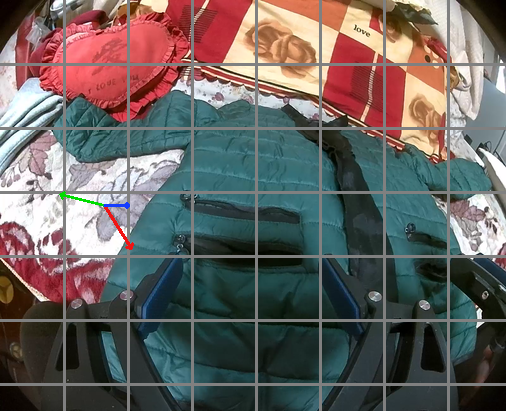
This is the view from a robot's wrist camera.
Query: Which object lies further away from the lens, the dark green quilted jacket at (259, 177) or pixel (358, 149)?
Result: Pixel (358, 149)
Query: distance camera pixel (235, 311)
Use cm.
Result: Roughly 12.7 centimeters
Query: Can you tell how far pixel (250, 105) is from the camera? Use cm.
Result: Roughly 40.4 centimeters
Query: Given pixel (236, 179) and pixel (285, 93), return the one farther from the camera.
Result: Pixel (285, 93)
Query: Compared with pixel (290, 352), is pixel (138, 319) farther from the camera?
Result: No
